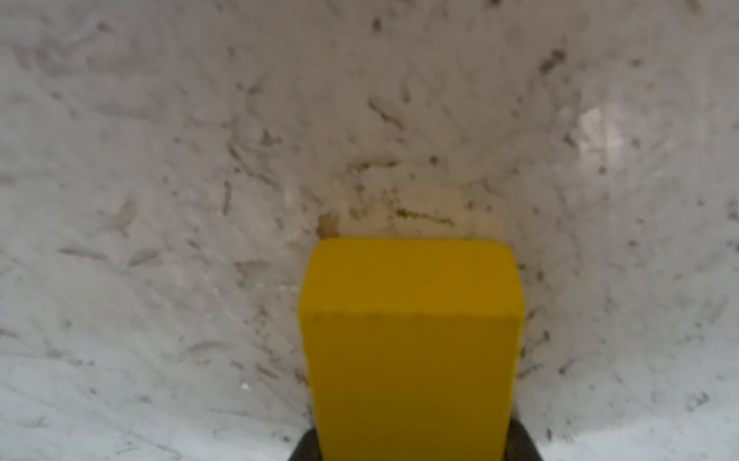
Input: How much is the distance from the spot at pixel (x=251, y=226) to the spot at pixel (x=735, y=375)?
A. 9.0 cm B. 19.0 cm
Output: A. 9.0 cm
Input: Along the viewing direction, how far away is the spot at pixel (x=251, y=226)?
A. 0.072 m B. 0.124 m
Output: A. 0.072 m
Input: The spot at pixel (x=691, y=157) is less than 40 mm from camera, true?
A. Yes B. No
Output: B. No
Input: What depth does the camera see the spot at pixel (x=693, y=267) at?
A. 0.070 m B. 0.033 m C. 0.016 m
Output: A. 0.070 m
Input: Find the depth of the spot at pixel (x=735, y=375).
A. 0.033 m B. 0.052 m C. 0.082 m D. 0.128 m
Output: C. 0.082 m
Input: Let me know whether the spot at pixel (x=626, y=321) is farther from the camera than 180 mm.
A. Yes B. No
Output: B. No
